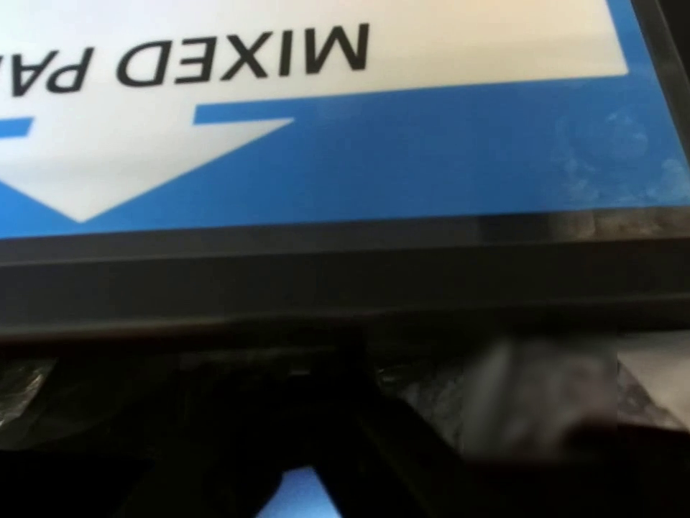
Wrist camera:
<question>How far does the camera sit from the spot at pixel [453, 97]?</question>
<answer>13 cm</answer>
<question>Work out how far the spot at pixel [217, 260] is from the camera's viewpoint.</question>
<answer>12 cm</answer>
<question>Depth estimate for the spot at pixel [1, 312], please.</question>
<answer>12 cm</answer>
